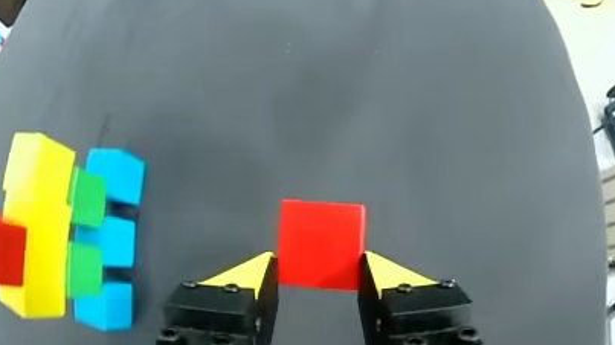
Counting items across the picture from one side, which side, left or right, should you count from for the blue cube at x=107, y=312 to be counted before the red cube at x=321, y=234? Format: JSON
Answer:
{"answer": "left"}
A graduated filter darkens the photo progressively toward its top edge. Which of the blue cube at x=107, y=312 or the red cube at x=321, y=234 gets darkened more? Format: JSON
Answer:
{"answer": "the red cube"}
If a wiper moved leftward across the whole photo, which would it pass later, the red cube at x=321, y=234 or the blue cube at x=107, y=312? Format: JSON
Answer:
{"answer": "the blue cube"}
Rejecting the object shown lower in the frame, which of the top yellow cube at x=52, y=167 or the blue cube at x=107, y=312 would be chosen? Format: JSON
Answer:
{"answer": "the top yellow cube"}
